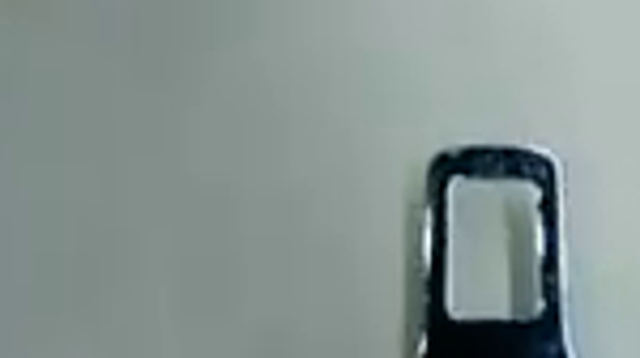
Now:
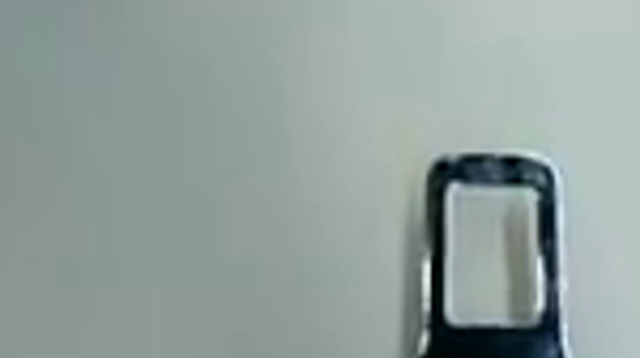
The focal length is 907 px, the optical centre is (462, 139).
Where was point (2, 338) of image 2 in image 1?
out of view
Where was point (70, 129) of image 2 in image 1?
[39, 175]
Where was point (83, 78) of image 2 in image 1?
[55, 121]
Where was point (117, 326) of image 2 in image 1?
out of view
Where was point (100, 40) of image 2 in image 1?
[74, 80]
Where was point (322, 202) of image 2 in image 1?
[289, 268]
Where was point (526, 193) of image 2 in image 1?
moved
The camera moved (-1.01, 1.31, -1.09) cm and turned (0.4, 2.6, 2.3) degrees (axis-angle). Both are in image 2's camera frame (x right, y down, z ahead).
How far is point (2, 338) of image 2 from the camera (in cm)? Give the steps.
Match in image 1: out of view, so can't triangulate
Depth ≈ 14.3 cm
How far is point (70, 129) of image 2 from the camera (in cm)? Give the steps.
Match in image 1: (39, 175)
Lens distortion: too large to triangulate
Depth ≈ 16.3 cm
